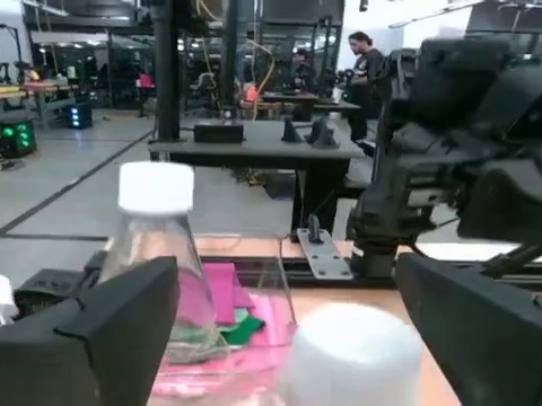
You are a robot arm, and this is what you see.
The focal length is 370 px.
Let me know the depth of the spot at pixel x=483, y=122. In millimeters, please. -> 204 mm
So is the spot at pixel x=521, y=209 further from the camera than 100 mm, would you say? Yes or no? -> Yes
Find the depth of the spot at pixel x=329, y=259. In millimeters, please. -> 521 mm
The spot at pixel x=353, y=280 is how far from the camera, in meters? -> 0.51 m
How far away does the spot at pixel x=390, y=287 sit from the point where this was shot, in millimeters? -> 525 mm
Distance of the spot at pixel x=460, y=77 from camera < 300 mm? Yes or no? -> Yes
